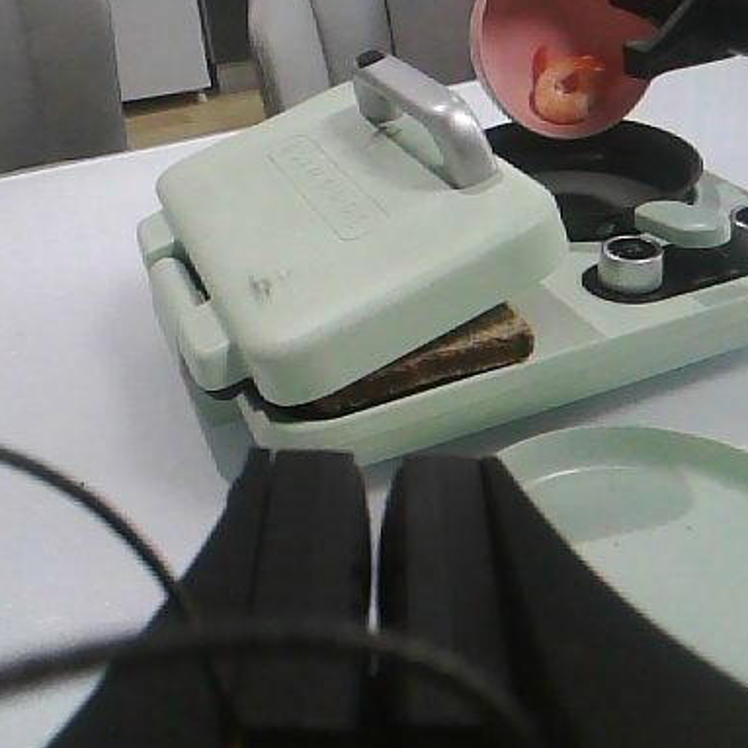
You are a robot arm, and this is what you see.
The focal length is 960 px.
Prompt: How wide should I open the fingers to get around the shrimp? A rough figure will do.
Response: Approximately 4 centimetres.

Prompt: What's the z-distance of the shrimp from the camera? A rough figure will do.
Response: Around 64 centimetres.

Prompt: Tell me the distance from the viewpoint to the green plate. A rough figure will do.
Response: Close to 42 centimetres.

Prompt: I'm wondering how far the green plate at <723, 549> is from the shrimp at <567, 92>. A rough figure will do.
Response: The distance is about 33 centimetres.

